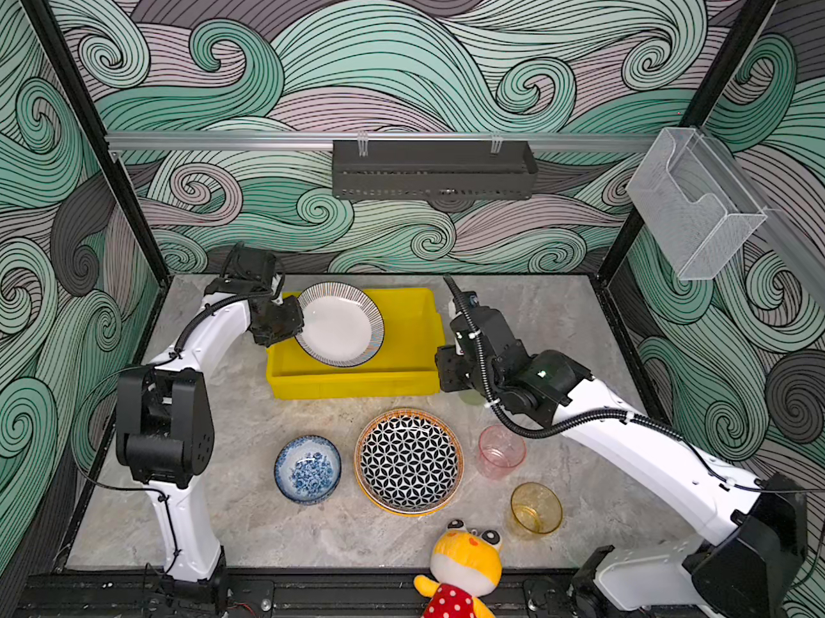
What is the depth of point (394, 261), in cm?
123.9
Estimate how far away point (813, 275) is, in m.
0.67
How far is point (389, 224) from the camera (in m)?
1.15
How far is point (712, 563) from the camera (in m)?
0.43
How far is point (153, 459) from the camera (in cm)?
52.1
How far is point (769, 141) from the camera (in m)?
0.78
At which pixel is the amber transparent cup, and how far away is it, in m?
(535, 510), 0.837 m
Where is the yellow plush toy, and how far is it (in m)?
(467, 563), 0.718 m
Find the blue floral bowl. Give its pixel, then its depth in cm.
(308, 469), 85.5 cm
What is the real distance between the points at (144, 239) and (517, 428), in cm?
99.8
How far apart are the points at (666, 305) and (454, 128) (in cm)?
61.5
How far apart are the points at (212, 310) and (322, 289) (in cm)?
39.1
